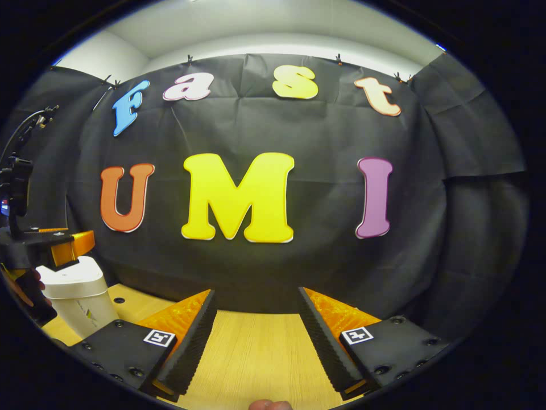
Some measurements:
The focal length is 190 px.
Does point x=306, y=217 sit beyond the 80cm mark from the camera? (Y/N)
N.
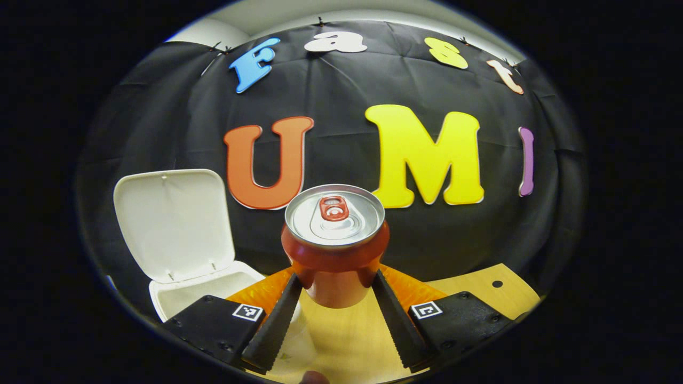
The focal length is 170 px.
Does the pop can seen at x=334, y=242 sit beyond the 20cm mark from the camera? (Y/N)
N.
